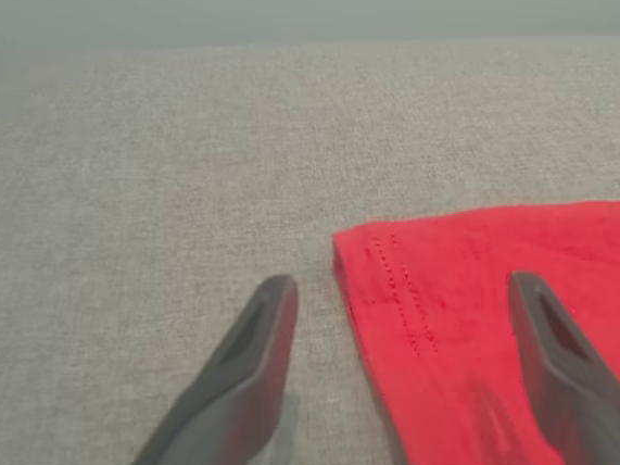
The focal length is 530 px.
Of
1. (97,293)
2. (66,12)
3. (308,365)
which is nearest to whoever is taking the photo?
(308,365)

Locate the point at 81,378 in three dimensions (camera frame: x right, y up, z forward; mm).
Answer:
(-57, -37, 150)

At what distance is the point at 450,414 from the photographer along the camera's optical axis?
0.13 m

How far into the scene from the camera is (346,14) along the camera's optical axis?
0.53 m

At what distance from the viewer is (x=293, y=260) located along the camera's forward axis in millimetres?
172

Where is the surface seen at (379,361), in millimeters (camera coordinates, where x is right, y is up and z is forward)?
(18, -33, 139)

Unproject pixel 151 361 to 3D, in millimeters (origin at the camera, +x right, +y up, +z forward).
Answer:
(-41, -34, 151)

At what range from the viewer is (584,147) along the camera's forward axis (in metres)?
0.20

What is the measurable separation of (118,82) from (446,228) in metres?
0.18

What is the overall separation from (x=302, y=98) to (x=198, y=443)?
191 millimetres

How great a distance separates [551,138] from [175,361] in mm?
163

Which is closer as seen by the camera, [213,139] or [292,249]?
[292,249]

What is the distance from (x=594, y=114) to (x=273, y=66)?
15.5cm

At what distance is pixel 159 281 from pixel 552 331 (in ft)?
0.40

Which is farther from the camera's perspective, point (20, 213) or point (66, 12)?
point (66, 12)

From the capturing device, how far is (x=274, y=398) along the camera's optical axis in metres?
0.09

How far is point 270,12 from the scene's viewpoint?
1.709ft

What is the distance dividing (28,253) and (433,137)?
14.7 centimetres

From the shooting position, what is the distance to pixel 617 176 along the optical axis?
187mm

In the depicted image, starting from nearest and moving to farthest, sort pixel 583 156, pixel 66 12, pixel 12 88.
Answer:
pixel 583 156 → pixel 12 88 → pixel 66 12

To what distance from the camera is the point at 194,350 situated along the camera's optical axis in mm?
152

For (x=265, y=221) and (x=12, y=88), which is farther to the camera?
(x=12, y=88)

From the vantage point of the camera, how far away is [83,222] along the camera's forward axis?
192 millimetres
